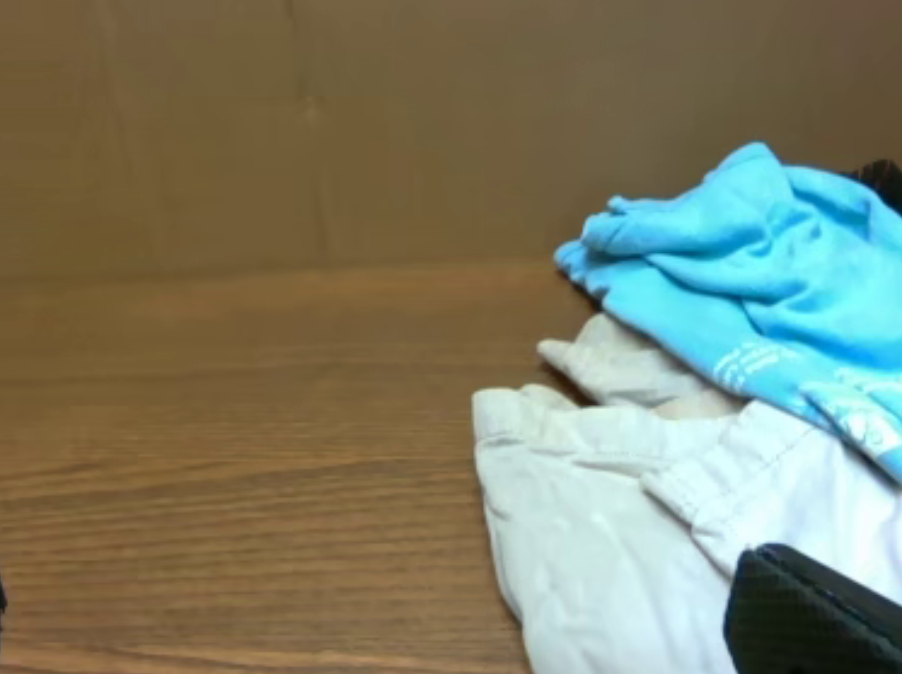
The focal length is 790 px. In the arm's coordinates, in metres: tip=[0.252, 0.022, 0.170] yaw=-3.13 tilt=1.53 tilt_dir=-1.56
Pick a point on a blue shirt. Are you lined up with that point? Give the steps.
Blue shirt: at (830, 300)
Where the gripper would land if lowered straight down: below the image
Offset right in the image: about 0.217 m
Offset up in the image: about 0.272 m
Image right, in the arm's axes = (cos(yaw), sin(yaw)) = (cos(-3.13), sin(-3.13)) = (-1.000, -0.012)
Image up, in the arm's axes = (-sin(yaw), cos(yaw)) = (0.012, -1.000)
Move = offset right * image right + offset up * image up = 0.217 * (-1.000, -0.012) + 0.272 * (0.012, -1.000) = (-0.214, -0.275) m
New position = tip + move = (0.252, 0.022) + (-0.214, -0.275) = (0.038, -0.253) m
Distance to move = sqrt((-0.214)^2 + (-0.275)^2) = 0.348 m
Lined up (within 0.02 m)? 0.348 >= 0.02, so no
